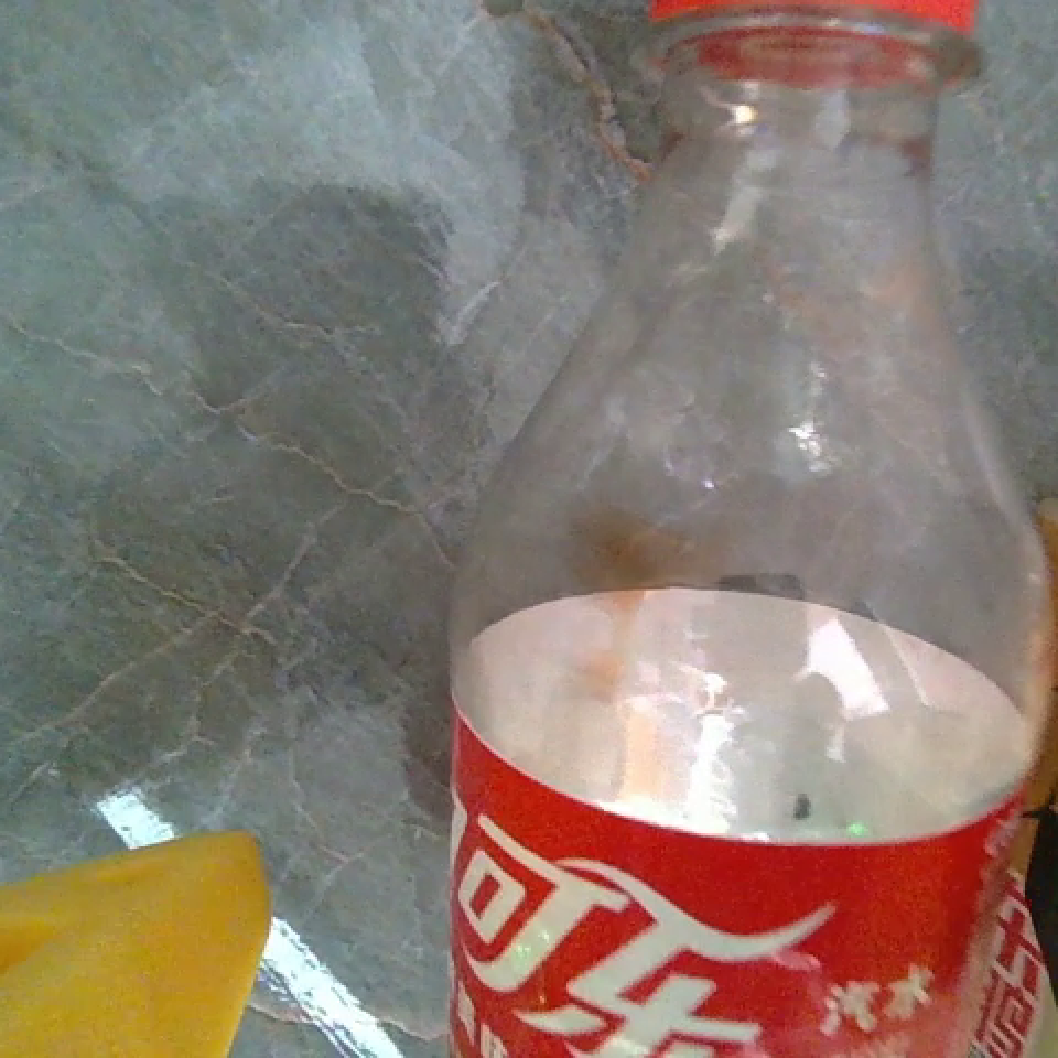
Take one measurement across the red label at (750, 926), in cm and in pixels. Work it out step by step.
True span ≈ 5.6 cm
Edge pixels: (453, 887), (983, 958)
Span in the image = √((983 - 453)² + (958 - 887)²) = 535 px
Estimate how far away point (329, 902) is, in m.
0.123
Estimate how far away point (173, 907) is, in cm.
7.8
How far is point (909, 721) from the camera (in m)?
0.080
